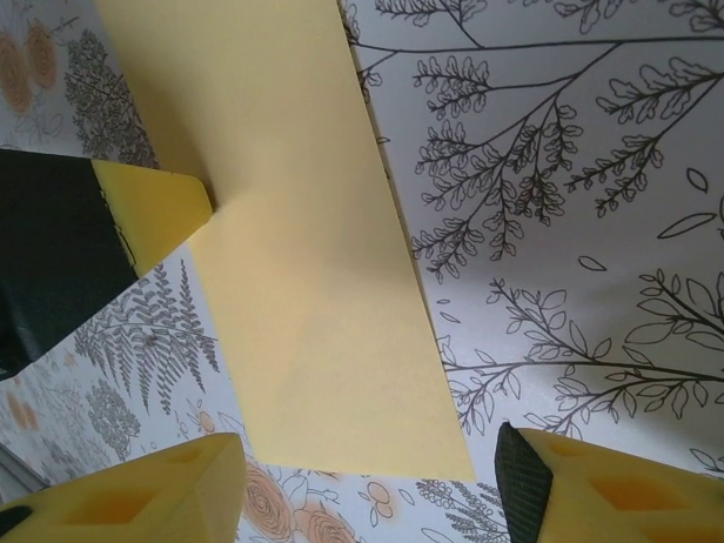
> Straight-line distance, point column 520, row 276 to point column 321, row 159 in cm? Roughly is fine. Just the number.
6
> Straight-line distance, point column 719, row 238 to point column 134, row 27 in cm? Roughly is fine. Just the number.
19
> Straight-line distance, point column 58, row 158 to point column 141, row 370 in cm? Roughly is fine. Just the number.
15
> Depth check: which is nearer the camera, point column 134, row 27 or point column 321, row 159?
point column 321, row 159
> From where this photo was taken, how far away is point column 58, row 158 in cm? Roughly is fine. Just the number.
12
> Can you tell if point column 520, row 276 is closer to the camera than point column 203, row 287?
Yes
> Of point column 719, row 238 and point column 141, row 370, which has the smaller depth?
point column 719, row 238
